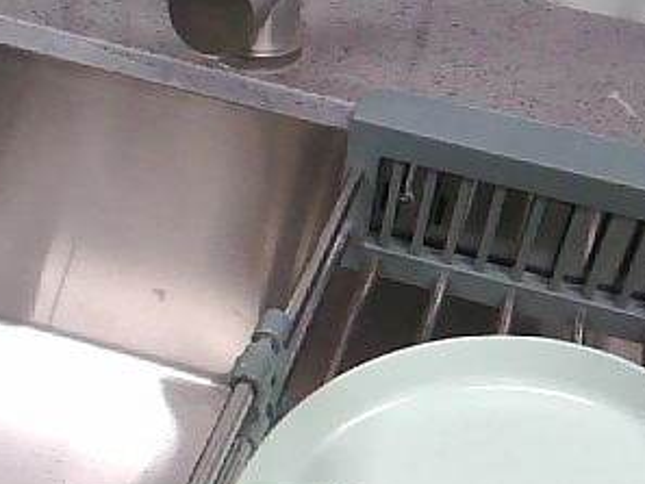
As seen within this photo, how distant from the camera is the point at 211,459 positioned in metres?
0.35

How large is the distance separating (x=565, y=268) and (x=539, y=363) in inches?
4.54

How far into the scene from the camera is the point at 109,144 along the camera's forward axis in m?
0.57

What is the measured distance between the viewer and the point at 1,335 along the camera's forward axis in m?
0.66

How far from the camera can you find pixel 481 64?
0.58m

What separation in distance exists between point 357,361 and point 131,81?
18.2cm

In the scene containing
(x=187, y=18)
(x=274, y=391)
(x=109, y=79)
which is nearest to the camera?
(x=274, y=391)

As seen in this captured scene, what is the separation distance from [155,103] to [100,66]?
0.108 ft

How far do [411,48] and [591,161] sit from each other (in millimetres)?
127

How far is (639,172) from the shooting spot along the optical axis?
50.2 cm

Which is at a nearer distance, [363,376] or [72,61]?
[363,376]

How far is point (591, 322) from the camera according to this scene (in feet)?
1.75

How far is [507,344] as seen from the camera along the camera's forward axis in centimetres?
42.9

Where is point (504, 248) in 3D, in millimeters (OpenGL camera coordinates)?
(91, -4, -537)

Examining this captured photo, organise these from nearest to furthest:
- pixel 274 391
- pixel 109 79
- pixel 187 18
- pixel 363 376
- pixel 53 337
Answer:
pixel 274 391, pixel 363 376, pixel 187 18, pixel 109 79, pixel 53 337

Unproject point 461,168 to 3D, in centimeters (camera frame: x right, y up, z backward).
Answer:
(6.6, 3.4, -51.2)

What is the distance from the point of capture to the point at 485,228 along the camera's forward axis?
53.1cm

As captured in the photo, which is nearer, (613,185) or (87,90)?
(613,185)

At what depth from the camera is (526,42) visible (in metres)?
0.60

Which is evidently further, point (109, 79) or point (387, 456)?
point (109, 79)

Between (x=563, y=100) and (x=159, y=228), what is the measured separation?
0.739 feet

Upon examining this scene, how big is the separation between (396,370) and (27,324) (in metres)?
0.31

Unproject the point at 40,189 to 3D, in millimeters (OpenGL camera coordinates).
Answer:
(-157, 28, -603)
